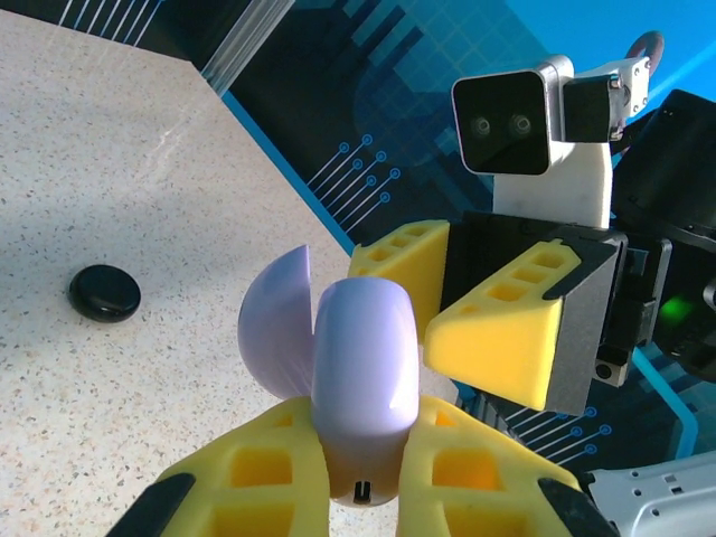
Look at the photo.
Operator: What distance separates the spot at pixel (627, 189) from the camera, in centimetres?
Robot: approx. 21.7cm
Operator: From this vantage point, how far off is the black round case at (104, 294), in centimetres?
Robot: approx. 32.0cm
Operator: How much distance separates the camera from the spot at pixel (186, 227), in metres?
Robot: approx. 0.462m
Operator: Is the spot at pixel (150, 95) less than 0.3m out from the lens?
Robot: no
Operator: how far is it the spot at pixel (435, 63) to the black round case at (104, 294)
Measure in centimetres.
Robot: approx. 56.4cm
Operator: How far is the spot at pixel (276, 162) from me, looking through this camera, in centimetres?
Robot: approx. 76.4cm
